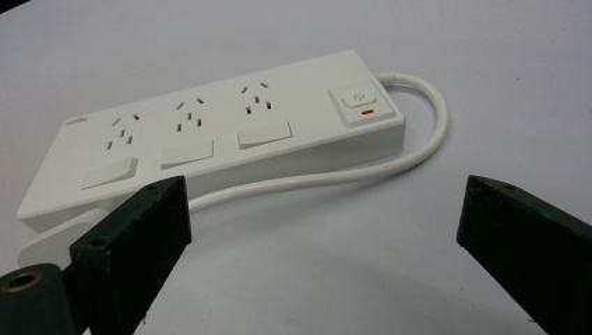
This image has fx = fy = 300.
<question>Estimate the depth separation of pixel 31,169 relative to pixel 277,212.</question>
<answer>Around 5.4 centimeters.</answer>
<question>Estimate the depth separation of pixel 556,34 relative to pixel 362,143.</question>
<answer>Around 6.9 centimeters.</answer>
<question>Estimate the depth separation of pixel 183,95 relative to pixel 388,256.</question>
<answer>Around 7.0 centimeters.</answer>
<question>How far from the camera would you say pixel 323,24 is?</question>
<answer>Around 30.3 centimeters.</answer>
<question>What is the distance between pixel 556,34 and pixel 183,95, measured point to point?</question>
<answer>Around 28.7 centimeters.</answer>
